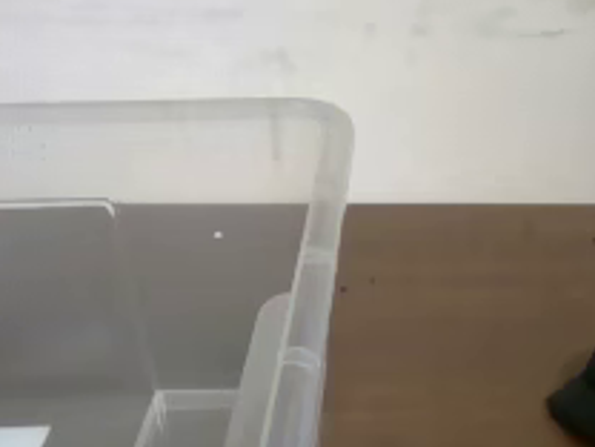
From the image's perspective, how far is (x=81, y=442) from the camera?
0.401m

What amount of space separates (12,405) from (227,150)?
15.4 centimetres

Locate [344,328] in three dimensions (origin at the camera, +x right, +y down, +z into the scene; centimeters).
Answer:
(2.6, 5.5, 48.5)

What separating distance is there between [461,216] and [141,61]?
0.227 m

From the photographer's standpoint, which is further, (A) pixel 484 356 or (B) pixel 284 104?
(A) pixel 484 356

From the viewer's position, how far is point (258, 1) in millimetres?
595

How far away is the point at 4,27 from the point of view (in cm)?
62.0

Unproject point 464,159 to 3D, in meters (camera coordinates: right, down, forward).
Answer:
(0.113, -0.043, 0.619)

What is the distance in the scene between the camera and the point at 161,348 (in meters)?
0.433

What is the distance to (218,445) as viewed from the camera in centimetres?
39.5

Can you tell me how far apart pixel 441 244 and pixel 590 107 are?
0.450ft

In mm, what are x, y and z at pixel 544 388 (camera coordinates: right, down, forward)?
(117, 77, 423)

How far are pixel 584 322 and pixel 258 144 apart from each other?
208 mm

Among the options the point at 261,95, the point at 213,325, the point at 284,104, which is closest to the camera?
the point at 284,104

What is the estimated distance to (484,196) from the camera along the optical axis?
628 mm

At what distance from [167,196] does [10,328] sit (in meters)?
0.103

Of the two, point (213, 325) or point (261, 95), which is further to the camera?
point (261, 95)

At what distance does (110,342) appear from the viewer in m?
0.435

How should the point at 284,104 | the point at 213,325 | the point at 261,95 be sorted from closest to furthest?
the point at 284,104, the point at 213,325, the point at 261,95

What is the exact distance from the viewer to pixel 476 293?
510mm

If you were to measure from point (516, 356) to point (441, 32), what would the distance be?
23.2cm

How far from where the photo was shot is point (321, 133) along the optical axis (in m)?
0.369
